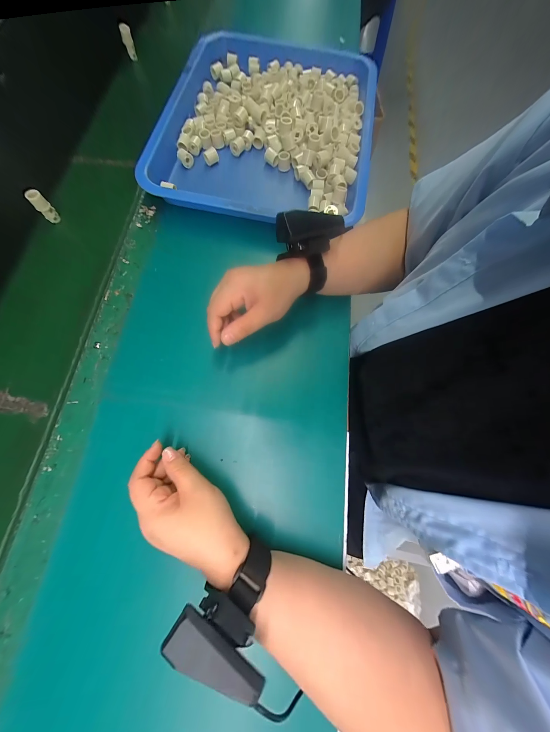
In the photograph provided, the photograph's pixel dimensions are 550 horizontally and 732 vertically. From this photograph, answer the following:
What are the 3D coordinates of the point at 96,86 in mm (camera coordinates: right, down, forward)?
(-494, -776, 643)

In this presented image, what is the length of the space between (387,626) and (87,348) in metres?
0.433

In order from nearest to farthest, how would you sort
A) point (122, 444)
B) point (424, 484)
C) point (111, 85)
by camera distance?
point (424, 484), point (122, 444), point (111, 85)

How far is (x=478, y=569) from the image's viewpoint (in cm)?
16.2

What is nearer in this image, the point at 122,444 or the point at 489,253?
the point at 489,253

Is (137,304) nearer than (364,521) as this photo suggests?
Yes

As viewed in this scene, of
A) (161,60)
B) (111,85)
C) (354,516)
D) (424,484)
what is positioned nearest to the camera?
(424,484)

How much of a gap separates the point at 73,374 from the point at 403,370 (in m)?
0.389

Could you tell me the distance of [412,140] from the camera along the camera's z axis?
5.644 feet

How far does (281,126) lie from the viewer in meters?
0.380

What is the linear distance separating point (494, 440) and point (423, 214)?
9.95 inches

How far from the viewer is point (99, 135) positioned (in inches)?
31.96

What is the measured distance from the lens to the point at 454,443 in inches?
6.83

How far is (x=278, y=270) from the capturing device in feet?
0.830

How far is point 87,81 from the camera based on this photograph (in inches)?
25.29

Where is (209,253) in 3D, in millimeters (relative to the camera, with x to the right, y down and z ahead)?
(-106, -182, 375)

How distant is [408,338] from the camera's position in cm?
22.4

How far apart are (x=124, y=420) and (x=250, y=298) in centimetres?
21.0

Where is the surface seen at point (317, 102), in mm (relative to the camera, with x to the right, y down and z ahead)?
(72, -445, 391)

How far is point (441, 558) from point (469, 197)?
0.981 ft

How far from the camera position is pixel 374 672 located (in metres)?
0.173

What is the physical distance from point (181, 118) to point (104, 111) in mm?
597

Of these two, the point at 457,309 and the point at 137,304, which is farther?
the point at 137,304
